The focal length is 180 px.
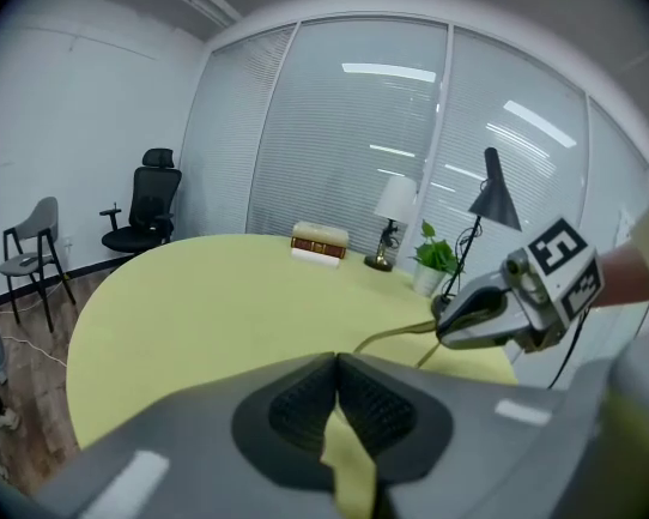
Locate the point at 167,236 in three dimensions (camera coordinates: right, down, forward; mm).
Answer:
(-1408, -206, 1322)

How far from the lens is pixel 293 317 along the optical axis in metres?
0.313

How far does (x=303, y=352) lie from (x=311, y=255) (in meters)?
0.393

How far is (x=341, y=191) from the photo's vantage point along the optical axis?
99.8 cm

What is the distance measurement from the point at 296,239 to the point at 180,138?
6.423 feet

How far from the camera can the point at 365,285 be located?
52.1 centimetres

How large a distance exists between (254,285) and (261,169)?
1.069m

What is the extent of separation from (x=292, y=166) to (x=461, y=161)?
98.2 cm

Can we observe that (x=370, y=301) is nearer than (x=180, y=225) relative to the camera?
Yes

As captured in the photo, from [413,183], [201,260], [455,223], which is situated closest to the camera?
[201,260]

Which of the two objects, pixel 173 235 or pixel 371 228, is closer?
pixel 371 228

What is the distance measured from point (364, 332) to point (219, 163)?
1.641 meters

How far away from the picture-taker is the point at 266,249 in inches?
24.87

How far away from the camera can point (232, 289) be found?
1.146 ft

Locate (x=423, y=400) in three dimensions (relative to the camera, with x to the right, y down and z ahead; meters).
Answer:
(0.033, 0.049, 0.047)

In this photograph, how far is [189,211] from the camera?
5.029ft

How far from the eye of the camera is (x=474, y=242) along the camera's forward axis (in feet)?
2.494

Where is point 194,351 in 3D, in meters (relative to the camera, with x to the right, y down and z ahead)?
(-0.168, 0.118, 0.190)

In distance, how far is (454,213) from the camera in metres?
0.813

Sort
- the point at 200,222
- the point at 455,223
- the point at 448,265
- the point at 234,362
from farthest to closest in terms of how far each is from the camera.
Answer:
the point at 200,222 → the point at 455,223 → the point at 448,265 → the point at 234,362

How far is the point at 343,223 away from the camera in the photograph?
1.035m

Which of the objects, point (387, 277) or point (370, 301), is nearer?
point (370, 301)

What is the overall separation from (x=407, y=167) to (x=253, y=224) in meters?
1.077
